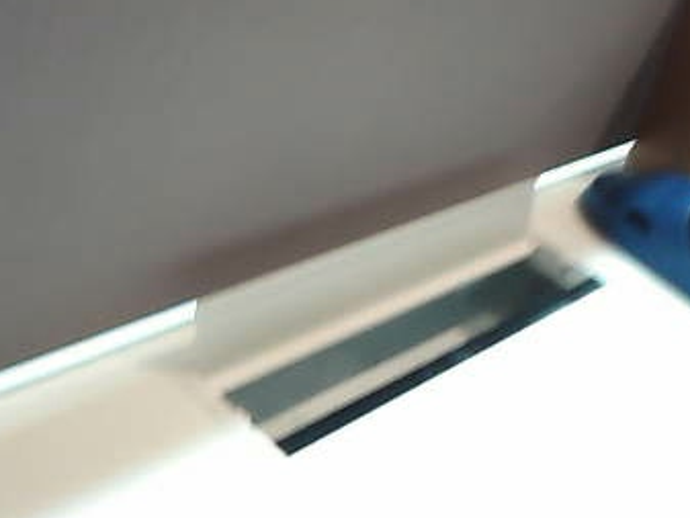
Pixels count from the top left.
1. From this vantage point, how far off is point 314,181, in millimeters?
It's 646 mm away.
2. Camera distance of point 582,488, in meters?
That's 0.588 m.
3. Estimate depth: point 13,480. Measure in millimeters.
Its depth is about 513 mm.
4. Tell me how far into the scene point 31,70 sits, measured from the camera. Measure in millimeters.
Estimated at 444 mm.
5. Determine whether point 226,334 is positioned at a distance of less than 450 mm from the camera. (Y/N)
N
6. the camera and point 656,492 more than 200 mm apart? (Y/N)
Y
